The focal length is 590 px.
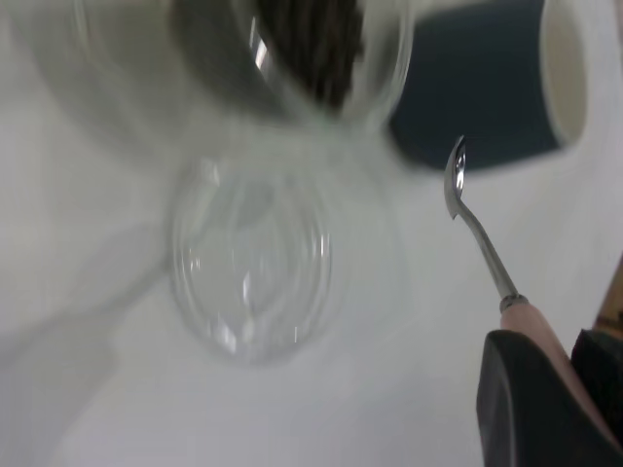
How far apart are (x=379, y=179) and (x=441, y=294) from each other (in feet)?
0.317

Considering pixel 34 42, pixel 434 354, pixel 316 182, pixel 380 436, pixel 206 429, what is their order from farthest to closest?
1. pixel 434 354
2. pixel 380 436
3. pixel 316 182
4. pixel 206 429
5. pixel 34 42

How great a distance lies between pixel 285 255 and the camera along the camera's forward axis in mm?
272

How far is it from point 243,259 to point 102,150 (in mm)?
74

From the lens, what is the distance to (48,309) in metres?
0.190

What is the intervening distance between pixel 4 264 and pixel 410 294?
0.230 meters

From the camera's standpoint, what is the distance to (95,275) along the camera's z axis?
0.202m

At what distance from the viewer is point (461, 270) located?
1.332 ft

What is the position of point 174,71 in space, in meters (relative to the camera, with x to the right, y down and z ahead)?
(-0.054, -0.064, 0.227)

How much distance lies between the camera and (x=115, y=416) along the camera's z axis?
0.207m

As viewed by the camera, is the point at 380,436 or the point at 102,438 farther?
the point at 380,436

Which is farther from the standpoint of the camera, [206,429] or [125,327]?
[206,429]

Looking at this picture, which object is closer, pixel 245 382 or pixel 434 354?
pixel 245 382

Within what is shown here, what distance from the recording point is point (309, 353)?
11.21 inches

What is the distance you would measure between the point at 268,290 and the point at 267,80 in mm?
120

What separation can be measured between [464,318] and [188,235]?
23.7 centimetres

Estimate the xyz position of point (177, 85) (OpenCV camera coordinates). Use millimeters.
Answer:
(-54, -59, 228)

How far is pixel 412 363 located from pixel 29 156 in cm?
24.4

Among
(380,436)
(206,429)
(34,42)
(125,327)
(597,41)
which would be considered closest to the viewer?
(34,42)

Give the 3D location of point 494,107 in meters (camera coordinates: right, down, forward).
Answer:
(0.087, -0.066, 0.299)

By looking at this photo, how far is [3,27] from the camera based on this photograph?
181 mm

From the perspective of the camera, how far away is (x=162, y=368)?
0.729 feet

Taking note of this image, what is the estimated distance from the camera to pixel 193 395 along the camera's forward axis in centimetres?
23.2
